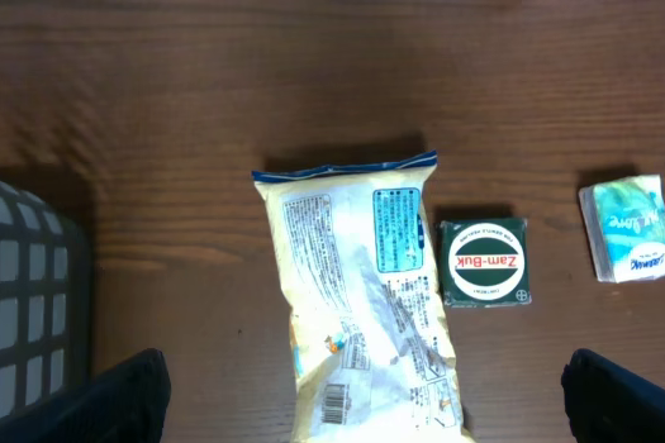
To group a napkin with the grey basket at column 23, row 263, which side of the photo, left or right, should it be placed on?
Left.
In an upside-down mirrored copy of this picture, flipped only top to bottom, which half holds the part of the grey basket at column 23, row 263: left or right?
Left.
